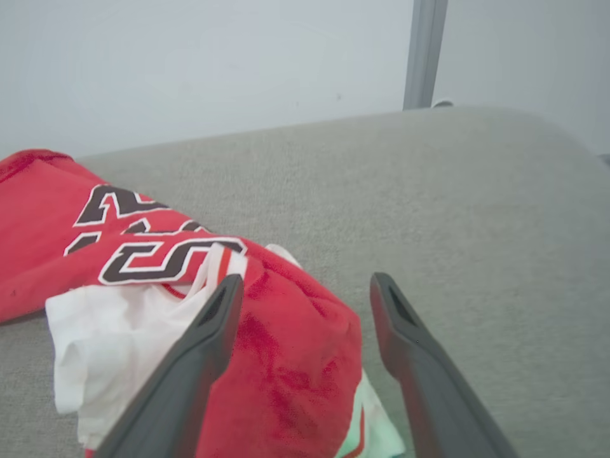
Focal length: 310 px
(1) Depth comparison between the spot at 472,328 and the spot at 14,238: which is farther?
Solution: spot at 14,238
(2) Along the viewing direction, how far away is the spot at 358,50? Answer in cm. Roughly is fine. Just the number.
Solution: 41
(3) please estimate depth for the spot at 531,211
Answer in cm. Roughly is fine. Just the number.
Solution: 23
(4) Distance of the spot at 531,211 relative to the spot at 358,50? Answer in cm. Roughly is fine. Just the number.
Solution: 30
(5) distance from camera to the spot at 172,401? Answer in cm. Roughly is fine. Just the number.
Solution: 6
